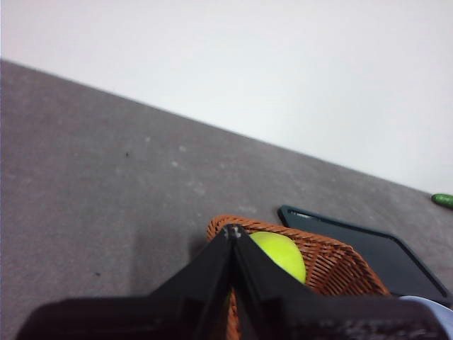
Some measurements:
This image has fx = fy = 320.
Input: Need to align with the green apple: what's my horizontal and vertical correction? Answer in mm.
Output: right by 45 mm / down by 100 mm
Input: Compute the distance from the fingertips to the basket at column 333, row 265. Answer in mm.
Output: 291 mm
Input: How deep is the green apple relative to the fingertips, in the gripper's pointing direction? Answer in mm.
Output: 127 mm
